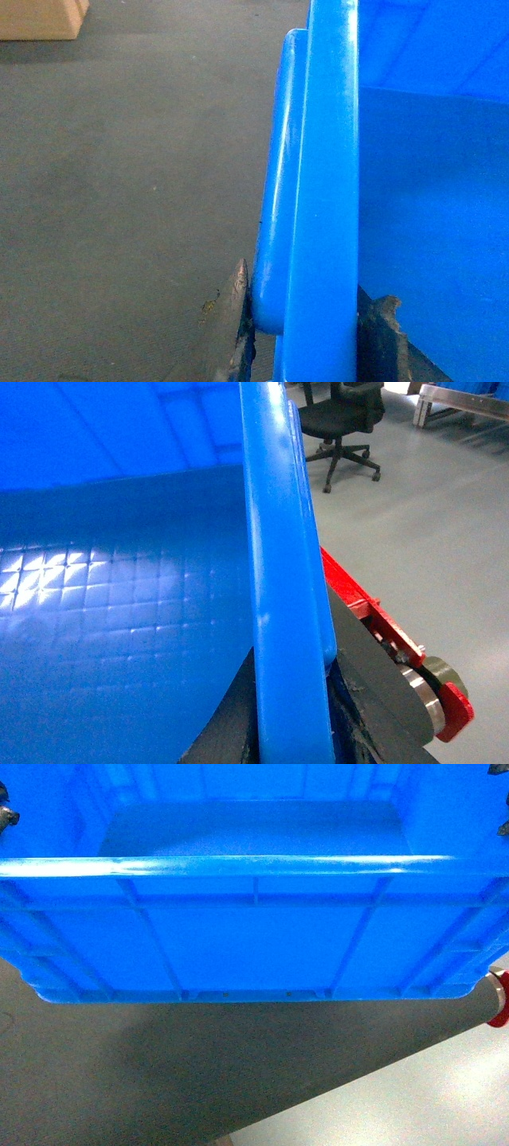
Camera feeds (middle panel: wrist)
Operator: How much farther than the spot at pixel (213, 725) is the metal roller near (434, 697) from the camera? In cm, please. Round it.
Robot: 32 centimeters
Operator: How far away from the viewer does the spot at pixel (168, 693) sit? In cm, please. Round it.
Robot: 22 centimeters
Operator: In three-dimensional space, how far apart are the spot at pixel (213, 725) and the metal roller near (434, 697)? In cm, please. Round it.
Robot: 41 centimeters
